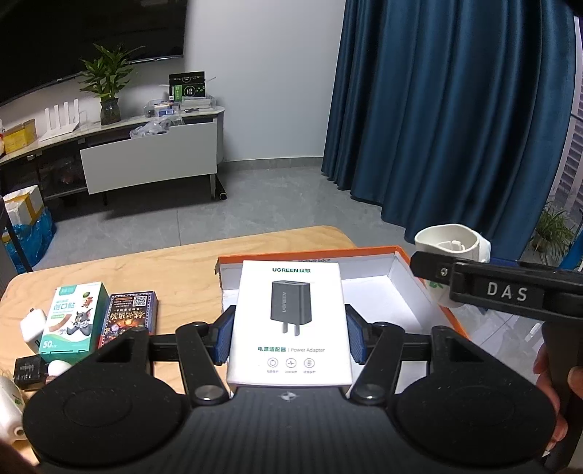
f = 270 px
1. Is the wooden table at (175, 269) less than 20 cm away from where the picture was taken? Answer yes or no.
No.
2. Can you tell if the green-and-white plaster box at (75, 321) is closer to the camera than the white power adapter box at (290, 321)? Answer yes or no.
No.
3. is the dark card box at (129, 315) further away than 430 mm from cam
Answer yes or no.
No.
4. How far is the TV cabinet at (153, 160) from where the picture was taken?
~97.9 cm.
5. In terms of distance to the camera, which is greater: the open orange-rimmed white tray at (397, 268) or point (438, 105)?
Point (438, 105).
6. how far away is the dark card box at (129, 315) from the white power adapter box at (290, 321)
~20.8 cm.
